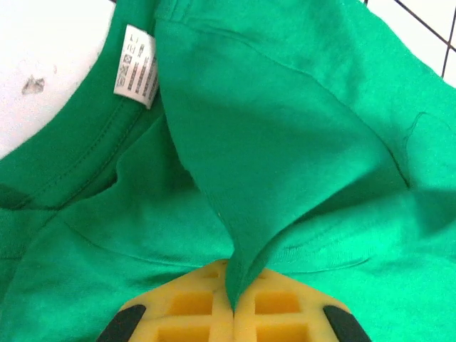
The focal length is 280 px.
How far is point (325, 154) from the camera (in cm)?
17.1
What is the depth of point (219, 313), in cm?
6.2
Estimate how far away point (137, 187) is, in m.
0.129
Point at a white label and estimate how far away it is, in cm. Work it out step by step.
Pixel: (137, 82)
Opposite edges: (133, 99), (147, 32)
Apparent size = √((147 − 133)² + (99 − 32)²) = 68 px
Actual size ≈ 3.2 cm
Distance = focal length × actual size ÷ apparent size = 280 × 3.2 ÷ 68 = 13.2 cm
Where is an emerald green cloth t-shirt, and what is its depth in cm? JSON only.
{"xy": [292, 149], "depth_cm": 16.1}
